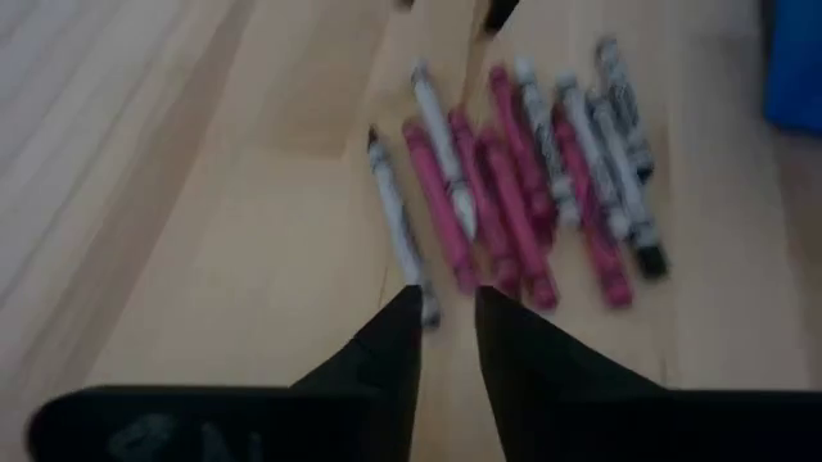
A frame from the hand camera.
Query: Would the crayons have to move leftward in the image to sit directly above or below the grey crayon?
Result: yes
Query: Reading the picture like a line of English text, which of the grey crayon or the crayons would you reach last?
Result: the crayons
